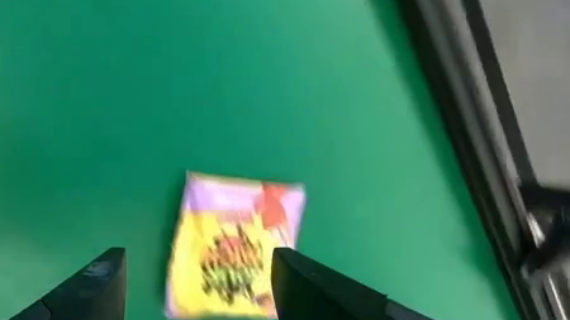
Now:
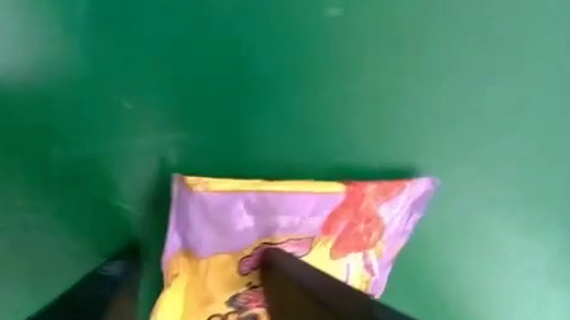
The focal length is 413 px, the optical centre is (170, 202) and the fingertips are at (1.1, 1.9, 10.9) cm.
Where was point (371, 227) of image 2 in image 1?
[278, 210]
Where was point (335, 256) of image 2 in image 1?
[265, 226]
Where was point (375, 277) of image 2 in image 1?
[287, 243]
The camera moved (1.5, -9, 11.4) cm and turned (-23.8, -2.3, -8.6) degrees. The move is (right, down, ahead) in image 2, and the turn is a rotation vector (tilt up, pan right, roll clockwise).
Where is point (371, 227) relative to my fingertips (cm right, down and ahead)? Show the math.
In image 1: (278, 210)
Lens distortion: small
Corrected for the turn = (278, 210) rotated by (23.8, 2.3, 8.6) degrees = (316, 49)
Disparity in y = 49 − 227 = -178 px
Pixels from centre = 49 − 202 = -153 px
Depth = (focal length × move down − pixels from centre × move ahead) ÷ disparity = (413 × (-9) − (-153) × 11.4) ÷ (-178) = (-3717 − (-1744.2)) ÷ (-178) = -1972.8 ÷ (-178) = 11.1 cm
Right of the camera = (x − centre x) × depth ÷ focal length = (371 − 170) × 11.1 ÷ 413 = 5.4 cm
Down from the camera = (y − centre y) × depth ÷ focal length = (227 − 202) × 11.1 ÷ 413 = 0.7 cm
Offset = (right, down, depth) − fingertips = (5.4, 0.7, 11.1) − (1.1, 1.9, 10.9) = (4.3, -1.2, 0.2) cm
Between the fingers? maybe
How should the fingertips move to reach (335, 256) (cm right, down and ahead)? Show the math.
In image 1: (265, 226)
Lens distortion: small
Corrected for the turn = (265, 226) rotated by (23.8, 2.3, 8.6) degrees = (297, 65)
Disparity in y = 65 − 256 = -191 px
Pixels from centre = 65 − 202 = -137 px
Depth = (focal length × move down − pixels from centre × move ahead) ÷ disparity = (413 × (-9) − (-137) × 11.4) ÷ (-191) = (-3717 − (-1561.8)) ÷ (-191) = -2155.2 ÷ (-191) = 11.3 cm
Right of the camera = (x − centre x) × depth ÷ focal length = (335 − 170) × 11.3 ÷ 413 = 4.5 cm
Down from the camera = (y − centre y) × depth ÷ focal length = (256 − 202) × 11.3 ÷ 413 = 1.5 cm
Offset = (right, down, depth) − fingertips = (4.5, 1.5, 11.3) − (1.1, 1.9, 10.9) = (3.4, -0.4, 0.4) cm
Between the fingers? maybe
